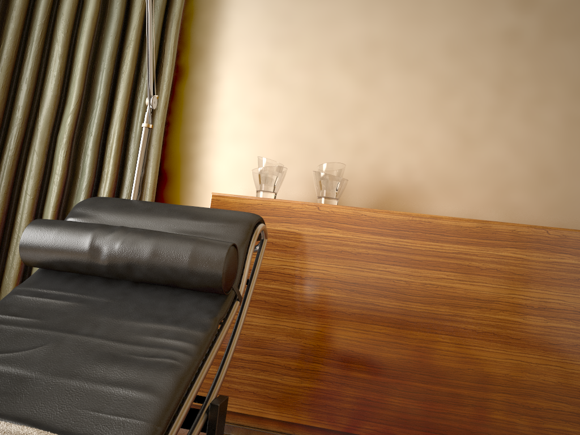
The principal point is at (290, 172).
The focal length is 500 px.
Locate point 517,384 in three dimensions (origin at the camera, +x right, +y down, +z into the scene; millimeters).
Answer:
(790, 734, 1733)

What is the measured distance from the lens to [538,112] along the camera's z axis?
231 centimetres

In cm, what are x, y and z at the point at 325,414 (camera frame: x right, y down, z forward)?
(13, 88, 182)

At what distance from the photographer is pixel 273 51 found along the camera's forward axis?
2.58 metres

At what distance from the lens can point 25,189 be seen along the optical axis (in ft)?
6.81

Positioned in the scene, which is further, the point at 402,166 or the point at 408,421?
the point at 402,166

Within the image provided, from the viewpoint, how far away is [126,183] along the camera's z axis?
2.24m

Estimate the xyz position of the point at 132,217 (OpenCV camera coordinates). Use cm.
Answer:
(-46, 13, 145)

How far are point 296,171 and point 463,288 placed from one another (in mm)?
968

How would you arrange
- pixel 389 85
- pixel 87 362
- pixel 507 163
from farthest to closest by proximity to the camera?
1. pixel 389 85
2. pixel 507 163
3. pixel 87 362

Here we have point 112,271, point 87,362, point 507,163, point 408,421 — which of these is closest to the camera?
point 87,362

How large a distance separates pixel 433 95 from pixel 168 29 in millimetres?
1327

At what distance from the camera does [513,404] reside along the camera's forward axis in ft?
5.66

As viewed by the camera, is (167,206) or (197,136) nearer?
(167,206)

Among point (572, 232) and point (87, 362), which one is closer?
point (87, 362)

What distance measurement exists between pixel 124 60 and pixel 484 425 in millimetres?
2077

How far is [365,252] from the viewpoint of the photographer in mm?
1896

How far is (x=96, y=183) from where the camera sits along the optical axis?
2.24 meters

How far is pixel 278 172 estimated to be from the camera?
2.12 meters

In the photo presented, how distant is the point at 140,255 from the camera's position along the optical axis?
48.5 inches

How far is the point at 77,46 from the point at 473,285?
192cm

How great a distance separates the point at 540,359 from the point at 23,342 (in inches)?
63.4

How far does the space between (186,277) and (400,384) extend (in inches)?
39.5
